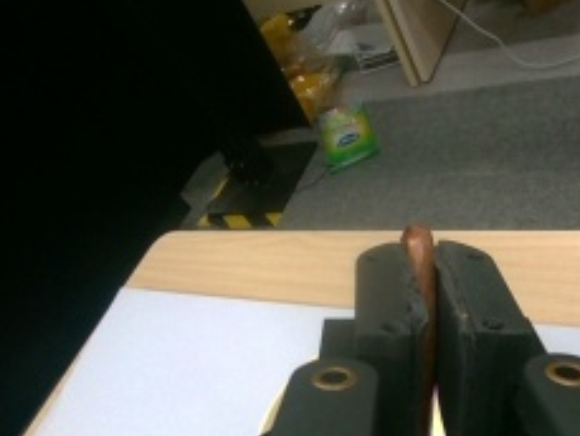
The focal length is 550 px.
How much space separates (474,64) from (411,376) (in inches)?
69.66

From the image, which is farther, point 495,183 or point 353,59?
point 353,59

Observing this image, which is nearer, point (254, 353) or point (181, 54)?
point (254, 353)

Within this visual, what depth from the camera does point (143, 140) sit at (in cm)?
162.4

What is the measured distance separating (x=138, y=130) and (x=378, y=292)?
1.599m

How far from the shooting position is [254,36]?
4.587 feet

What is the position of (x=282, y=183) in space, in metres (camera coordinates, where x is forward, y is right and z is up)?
(1.696, -0.018, 0.102)

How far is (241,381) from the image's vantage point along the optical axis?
0.405 m

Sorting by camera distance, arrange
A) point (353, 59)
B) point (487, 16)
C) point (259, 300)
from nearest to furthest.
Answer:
point (259, 300), point (487, 16), point (353, 59)

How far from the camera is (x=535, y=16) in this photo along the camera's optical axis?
5.580ft

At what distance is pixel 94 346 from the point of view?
1.718ft

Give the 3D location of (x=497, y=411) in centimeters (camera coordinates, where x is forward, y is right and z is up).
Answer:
(7.4, 3.0, -2.8)

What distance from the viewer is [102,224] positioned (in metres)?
1.499

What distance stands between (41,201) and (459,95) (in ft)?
3.779

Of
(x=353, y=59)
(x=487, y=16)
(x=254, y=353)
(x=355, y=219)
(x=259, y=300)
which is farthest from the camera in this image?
(x=353, y=59)

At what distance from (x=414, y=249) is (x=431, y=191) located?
1331 mm

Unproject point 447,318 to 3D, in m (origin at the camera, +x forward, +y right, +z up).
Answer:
(0.083, 0.025, -0.016)

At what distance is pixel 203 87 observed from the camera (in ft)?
5.054

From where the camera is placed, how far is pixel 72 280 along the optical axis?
1.409m

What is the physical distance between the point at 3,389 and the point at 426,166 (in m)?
1.119

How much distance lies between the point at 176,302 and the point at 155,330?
0.030m

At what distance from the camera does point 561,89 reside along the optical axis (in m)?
1.412
